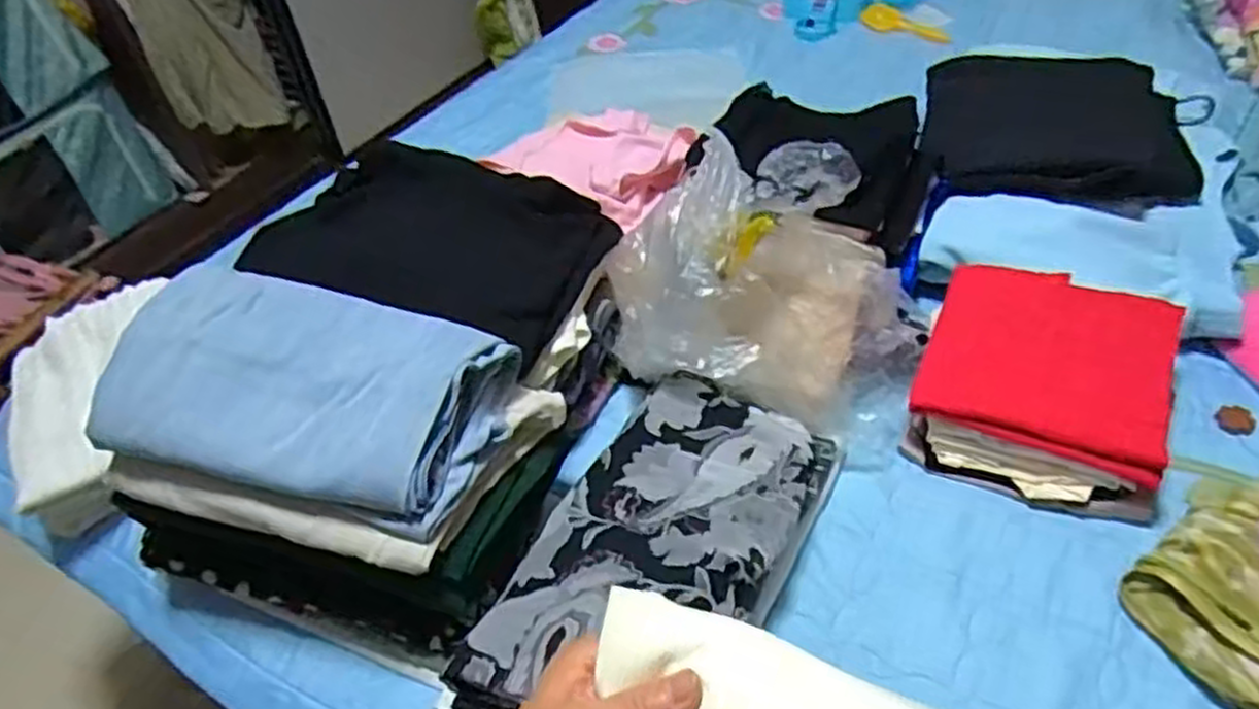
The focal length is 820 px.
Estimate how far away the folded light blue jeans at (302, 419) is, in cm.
59.8
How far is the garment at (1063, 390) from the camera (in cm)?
70.6
